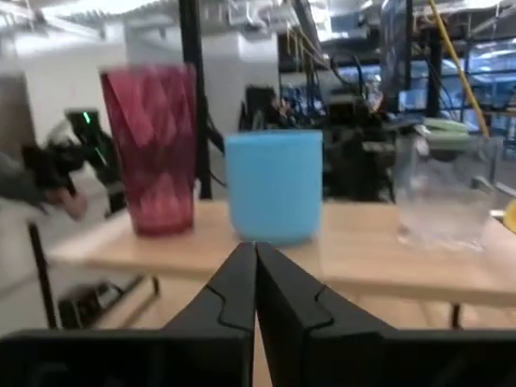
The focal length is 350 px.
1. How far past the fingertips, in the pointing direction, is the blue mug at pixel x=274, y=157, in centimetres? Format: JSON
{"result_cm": 16.1}
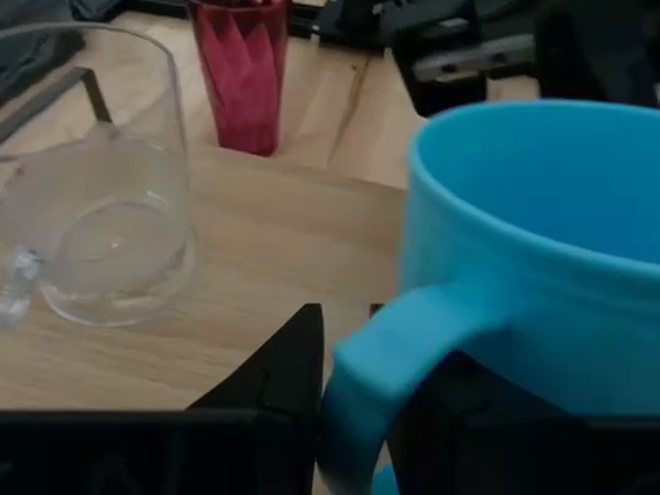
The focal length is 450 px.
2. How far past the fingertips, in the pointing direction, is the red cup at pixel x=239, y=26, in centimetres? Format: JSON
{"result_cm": 30.3}
